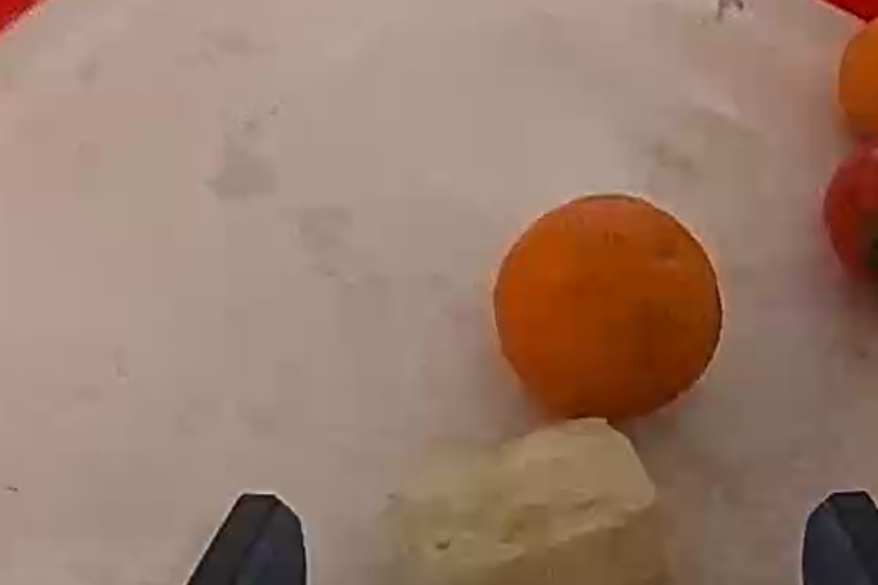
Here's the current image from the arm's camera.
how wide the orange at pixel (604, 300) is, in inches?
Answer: approx. 1.4 in
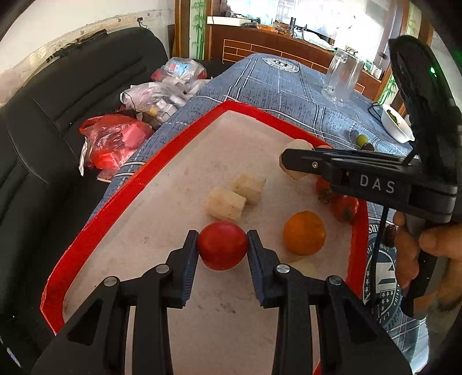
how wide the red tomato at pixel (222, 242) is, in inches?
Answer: approx. 1.2 in
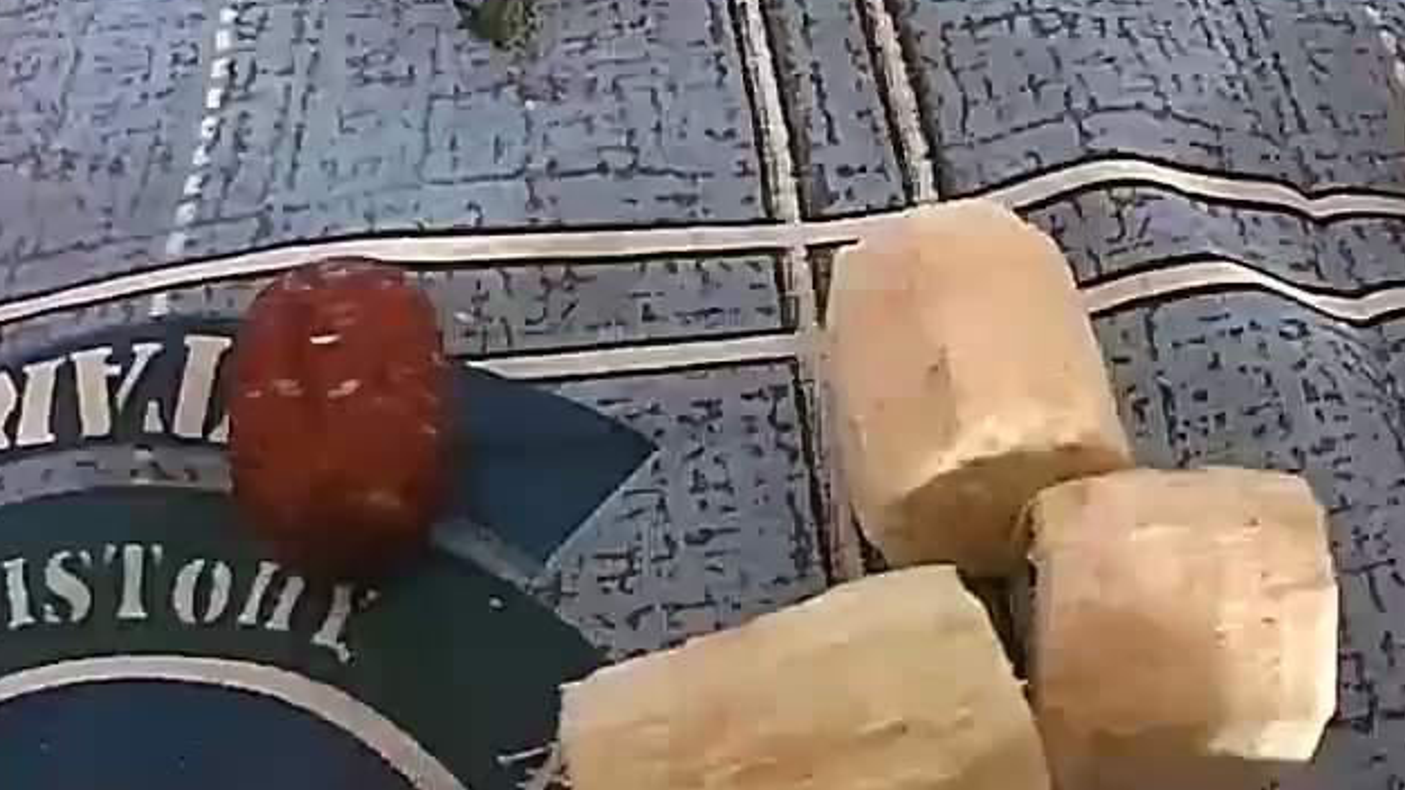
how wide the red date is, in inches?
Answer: approx. 0.8 in
